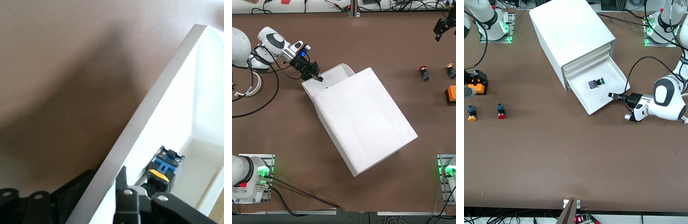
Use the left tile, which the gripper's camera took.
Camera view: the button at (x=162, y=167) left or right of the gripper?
right
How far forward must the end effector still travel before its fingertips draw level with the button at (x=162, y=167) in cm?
7.5 cm
